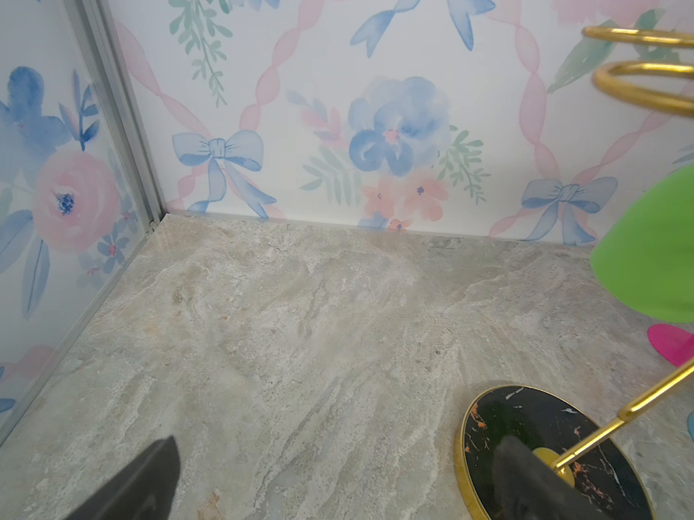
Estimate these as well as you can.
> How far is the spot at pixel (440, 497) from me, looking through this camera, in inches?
11.1 in
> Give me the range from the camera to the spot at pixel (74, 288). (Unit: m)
0.420 m
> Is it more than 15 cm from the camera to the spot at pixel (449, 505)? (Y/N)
Y
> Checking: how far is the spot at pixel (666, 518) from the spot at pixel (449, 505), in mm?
190 mm
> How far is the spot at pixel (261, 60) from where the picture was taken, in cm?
44.7 cm
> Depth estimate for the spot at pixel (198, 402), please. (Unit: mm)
321 mm
